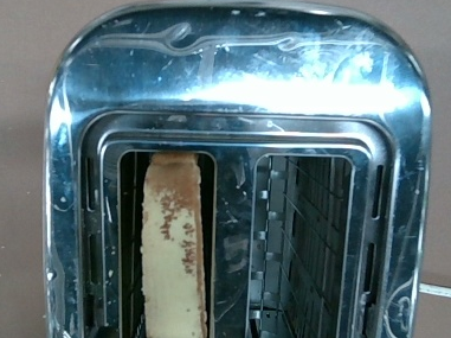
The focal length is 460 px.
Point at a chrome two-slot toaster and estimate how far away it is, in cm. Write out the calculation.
Location: (297, 101)
Opposite edges: (45, 230), (423, 230)
Size in the image = 423 − 45 = 378 px
Physical size ≈ 14.9 cm
Distance = focal length × physical size / size in the image = 460 × 14.9 / 378 = 18.1 cm
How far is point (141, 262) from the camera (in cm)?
20.1
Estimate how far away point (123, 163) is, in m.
0.17
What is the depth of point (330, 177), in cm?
20.6
